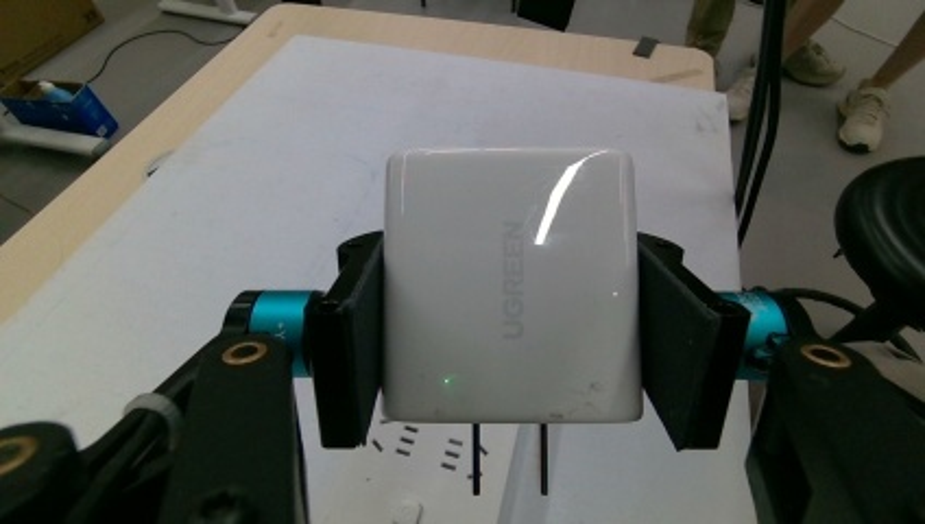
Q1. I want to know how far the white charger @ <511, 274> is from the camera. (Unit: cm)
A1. 8.2cm.

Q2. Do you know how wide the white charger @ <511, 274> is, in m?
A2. 0.044m.

